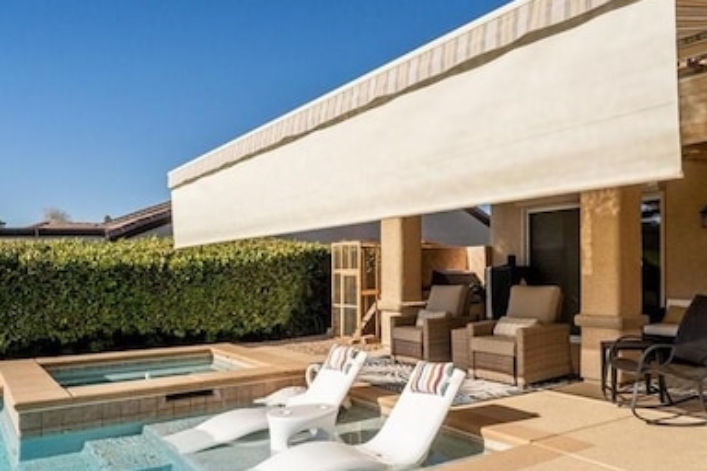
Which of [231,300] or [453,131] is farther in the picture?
[231,300]

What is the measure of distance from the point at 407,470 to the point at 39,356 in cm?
1123

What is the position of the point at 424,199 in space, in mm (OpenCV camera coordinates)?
(537, -259, 4441)

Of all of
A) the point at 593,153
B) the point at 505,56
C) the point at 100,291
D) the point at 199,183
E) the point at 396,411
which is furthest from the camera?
the point at 100,291

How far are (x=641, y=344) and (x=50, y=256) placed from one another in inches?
501

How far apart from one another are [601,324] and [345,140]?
18.2ft

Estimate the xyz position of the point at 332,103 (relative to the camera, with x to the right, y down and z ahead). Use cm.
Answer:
(-17, -117, 555)

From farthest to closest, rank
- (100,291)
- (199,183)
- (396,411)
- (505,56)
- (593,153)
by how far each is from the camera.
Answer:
(100,291) → (199,183) → (396,411) → (505,56) → (593,153)

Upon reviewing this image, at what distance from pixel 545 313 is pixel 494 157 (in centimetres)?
665

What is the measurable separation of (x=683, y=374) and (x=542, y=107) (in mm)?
4660

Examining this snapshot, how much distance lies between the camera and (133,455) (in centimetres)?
747

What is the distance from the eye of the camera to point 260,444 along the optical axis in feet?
23.9

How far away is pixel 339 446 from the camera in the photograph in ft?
19.7

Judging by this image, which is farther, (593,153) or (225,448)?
(225,448)

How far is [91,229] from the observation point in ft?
112

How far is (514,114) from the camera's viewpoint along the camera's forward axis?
3.77 metres

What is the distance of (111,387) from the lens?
8.97m

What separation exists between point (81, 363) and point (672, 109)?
12077 mm

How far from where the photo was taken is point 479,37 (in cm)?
411

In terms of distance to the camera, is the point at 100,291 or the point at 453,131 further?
the point at 100,291

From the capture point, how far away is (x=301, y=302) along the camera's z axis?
1736cm

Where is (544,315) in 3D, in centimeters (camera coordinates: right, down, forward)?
(325, 136, 983)

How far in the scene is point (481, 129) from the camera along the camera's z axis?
4.01 m
